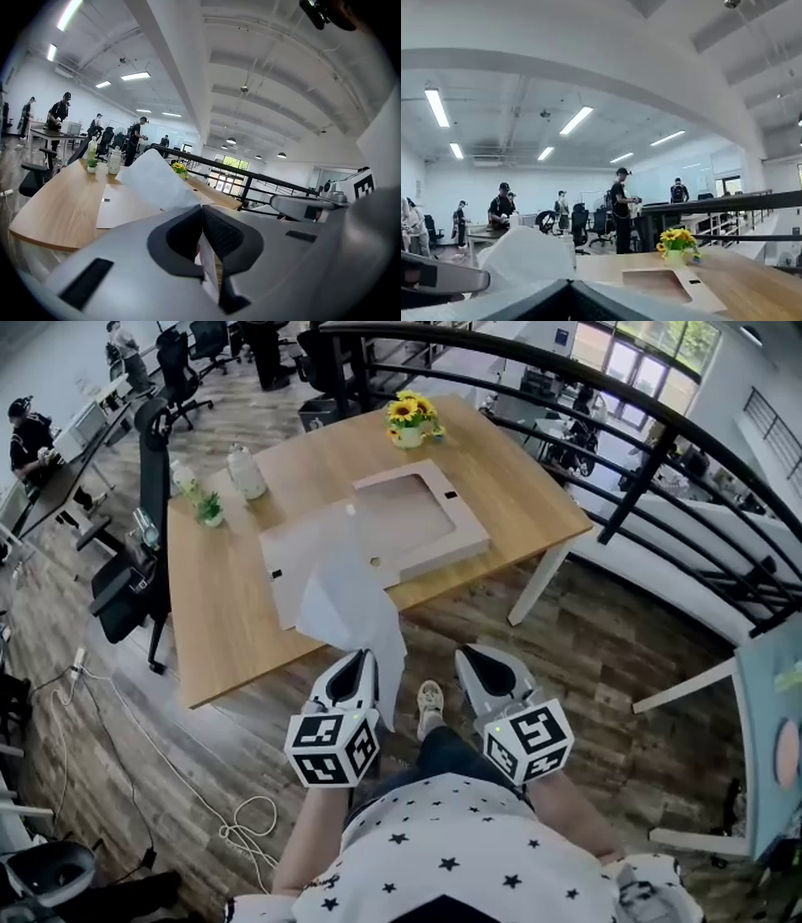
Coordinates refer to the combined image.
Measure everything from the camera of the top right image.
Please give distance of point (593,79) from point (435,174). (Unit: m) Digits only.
6.04
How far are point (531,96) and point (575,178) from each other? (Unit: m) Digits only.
3.09
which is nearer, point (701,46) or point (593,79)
point (593,79)
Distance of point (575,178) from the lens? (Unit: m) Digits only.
5.96
